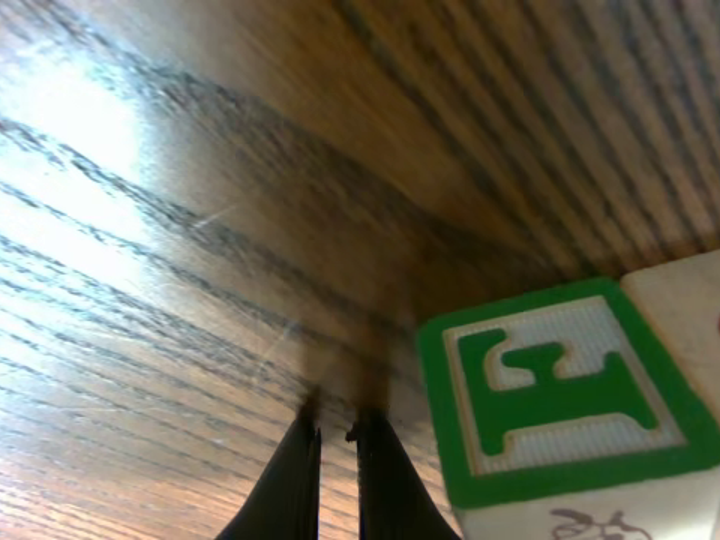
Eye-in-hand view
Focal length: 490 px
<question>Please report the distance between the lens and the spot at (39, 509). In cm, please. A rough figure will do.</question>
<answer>11 cm.</answer>
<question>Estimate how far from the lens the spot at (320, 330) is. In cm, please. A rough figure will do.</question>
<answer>8 cm.</answer>
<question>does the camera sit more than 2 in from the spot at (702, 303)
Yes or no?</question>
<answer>Yes.</answer>
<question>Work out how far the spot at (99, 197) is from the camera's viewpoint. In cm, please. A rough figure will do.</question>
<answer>6 cm.</answer>
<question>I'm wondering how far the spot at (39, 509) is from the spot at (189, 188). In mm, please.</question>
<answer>104 mm.</answer>
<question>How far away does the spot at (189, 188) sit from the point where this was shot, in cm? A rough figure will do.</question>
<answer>6 cm.</answer>
